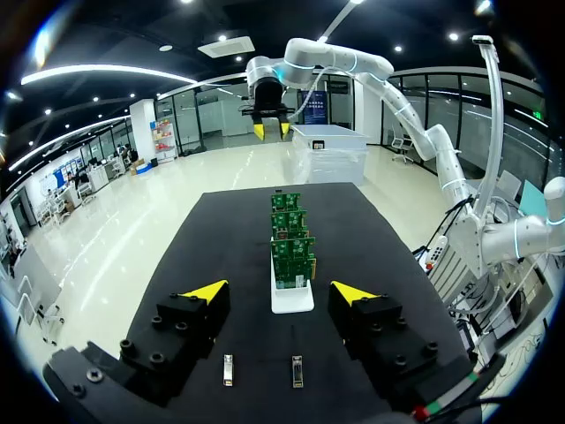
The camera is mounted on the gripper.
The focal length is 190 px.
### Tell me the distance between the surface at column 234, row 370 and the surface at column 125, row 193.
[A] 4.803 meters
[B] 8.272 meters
[A]

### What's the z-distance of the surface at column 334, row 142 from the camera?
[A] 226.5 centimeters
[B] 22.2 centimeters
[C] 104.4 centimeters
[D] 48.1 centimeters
[A]

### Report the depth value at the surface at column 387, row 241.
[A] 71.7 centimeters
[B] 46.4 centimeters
[B]

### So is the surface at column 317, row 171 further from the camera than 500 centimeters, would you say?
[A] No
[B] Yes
[A]

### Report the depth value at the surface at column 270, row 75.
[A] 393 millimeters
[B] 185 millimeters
[A]

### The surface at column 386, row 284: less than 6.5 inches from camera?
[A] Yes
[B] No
[B]

